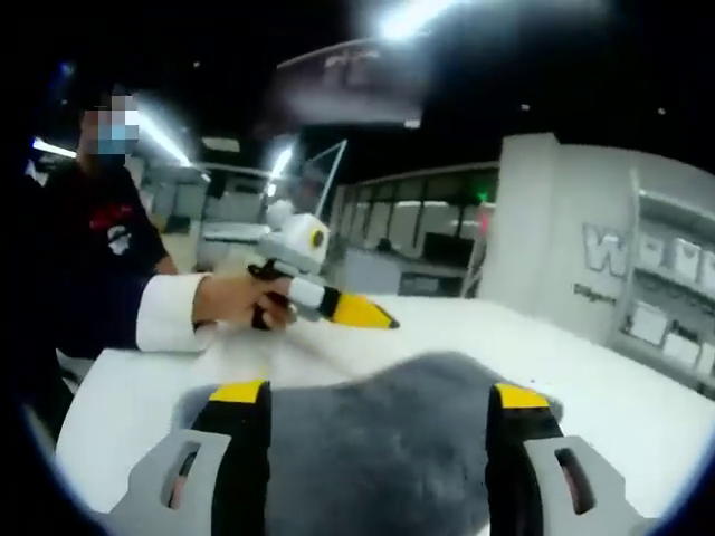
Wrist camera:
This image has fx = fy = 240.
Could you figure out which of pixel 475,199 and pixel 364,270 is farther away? Pixel 475,199 sits farther back.
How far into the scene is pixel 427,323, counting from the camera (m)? Somewhere near 0.52 metres.
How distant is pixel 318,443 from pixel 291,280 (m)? Estimated: 0.16 metres.
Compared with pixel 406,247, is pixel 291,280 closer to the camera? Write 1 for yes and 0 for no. 1
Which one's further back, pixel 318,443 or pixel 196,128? Pixel 196,128 is the farther one.
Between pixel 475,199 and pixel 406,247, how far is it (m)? 1.66 metres
